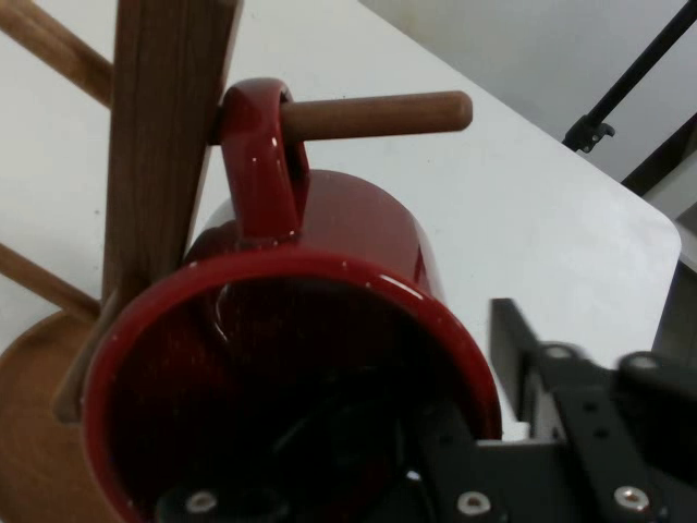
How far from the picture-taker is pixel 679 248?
618 mm

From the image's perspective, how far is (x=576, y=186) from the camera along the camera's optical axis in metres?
0.613

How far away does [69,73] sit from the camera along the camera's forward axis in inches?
5.96

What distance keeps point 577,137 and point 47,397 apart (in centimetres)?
65.3

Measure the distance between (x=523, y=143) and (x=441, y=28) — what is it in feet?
1.655

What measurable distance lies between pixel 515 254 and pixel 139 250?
402mm

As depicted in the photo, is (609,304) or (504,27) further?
(504,27)

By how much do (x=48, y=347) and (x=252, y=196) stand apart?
26.8 cm

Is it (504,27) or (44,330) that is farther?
(504,27)

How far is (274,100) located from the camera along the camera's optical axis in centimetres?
15.3

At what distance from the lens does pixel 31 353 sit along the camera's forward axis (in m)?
0.360

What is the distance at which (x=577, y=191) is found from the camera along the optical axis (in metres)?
0.611

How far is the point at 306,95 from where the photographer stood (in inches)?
22.10

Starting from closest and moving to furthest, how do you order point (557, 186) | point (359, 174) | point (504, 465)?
point (504, 465), point (359, 174), point (557, 186)

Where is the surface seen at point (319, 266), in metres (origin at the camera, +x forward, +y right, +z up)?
(0.135, -0.006, -0.001)

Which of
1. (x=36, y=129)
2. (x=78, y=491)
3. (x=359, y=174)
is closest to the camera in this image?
(x=78, y=491)

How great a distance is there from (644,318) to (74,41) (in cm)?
51.8

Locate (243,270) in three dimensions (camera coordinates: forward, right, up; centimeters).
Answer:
(13.3, -2.1, -0.2)

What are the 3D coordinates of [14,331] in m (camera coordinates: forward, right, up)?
(0.380, -0.191, -0.041)

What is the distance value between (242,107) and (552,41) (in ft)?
3.067

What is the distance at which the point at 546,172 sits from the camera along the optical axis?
609mm

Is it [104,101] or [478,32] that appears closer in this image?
[104,101]

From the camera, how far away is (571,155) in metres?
0.635
